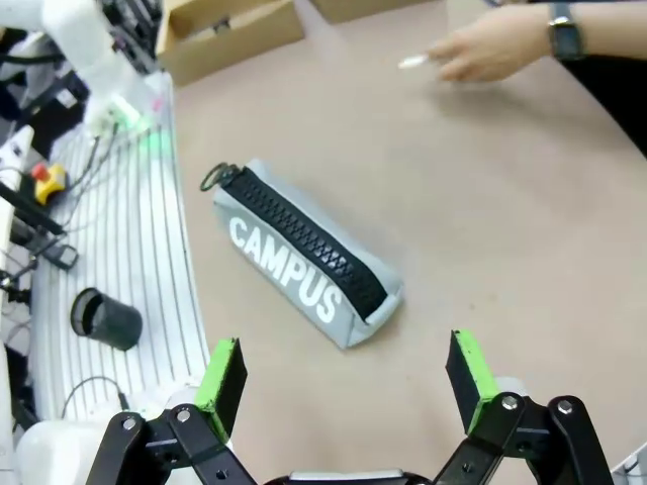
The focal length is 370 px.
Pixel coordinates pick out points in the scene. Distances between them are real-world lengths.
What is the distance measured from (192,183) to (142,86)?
0.494 meters

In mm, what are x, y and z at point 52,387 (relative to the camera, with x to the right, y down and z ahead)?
(-518, 264, 536)

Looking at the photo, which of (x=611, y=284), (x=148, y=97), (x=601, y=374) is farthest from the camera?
(x=148, y=97)

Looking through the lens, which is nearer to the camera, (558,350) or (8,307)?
(558,350)

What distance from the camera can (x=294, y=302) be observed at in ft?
1.159

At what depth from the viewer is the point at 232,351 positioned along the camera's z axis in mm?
131

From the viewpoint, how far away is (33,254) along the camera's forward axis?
0.569m

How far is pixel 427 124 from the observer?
1.424ft

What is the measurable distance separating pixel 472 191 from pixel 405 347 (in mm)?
185

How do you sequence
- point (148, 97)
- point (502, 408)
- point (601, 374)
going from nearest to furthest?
point (502, 408)
point (601, 374)
point (148, 97)

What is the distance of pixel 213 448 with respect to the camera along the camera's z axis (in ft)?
0.283

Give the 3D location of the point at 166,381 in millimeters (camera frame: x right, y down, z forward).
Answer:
(-239, 201, 505)

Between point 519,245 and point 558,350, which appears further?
point 519,245

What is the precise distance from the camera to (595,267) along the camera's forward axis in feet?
1.032

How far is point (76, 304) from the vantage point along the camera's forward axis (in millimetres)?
483

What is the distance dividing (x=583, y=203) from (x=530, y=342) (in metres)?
0.177

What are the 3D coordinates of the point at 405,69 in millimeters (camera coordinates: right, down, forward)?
(120, -262, 486)

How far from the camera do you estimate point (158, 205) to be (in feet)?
2.144

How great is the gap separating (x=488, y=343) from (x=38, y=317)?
2.660 feet

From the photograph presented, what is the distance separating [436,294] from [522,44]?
28.9cm

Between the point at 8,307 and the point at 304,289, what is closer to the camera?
the point at 304,289

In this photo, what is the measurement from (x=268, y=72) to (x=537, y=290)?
1.622 ft

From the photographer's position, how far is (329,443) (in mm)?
307
